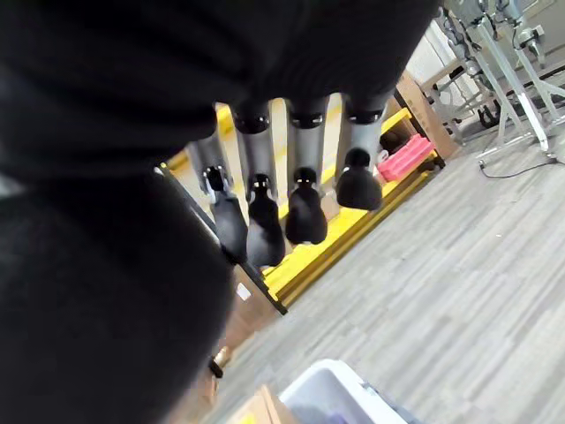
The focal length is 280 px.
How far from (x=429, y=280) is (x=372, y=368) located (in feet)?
1.561

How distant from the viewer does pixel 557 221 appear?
1001mm

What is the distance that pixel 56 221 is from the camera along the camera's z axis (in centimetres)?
10.7

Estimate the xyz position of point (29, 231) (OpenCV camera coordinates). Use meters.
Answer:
(-0.090, 0.003, 0.105)

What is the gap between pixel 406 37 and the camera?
77mm

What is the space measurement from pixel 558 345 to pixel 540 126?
1.321m

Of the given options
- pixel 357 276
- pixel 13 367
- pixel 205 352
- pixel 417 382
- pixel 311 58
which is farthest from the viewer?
pixel 357 276

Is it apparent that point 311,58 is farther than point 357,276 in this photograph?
No

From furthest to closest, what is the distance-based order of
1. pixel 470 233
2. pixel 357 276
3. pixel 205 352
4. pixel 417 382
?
pixel 357 276 > pixel 470 233 > pixel 417 382 > pixel 205 352

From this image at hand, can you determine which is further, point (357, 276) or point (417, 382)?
point (357, 276)

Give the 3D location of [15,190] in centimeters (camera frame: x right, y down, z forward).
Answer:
(-9.5, -1.3, 10.4)

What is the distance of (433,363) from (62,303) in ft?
3.491

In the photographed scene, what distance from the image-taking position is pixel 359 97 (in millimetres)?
100

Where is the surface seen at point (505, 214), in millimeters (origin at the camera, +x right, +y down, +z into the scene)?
(1063, -49, 1250)

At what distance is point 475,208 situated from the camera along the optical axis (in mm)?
1452

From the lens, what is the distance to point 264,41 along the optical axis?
68 mm

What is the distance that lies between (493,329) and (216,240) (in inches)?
40.60

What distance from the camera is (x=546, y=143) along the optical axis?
1.439 m

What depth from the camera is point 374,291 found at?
1447mm

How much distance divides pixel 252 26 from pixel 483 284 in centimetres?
125.0

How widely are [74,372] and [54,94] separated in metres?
0.105

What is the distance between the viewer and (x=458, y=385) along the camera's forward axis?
774 millimetres

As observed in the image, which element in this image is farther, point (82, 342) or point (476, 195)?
point (476, 195)
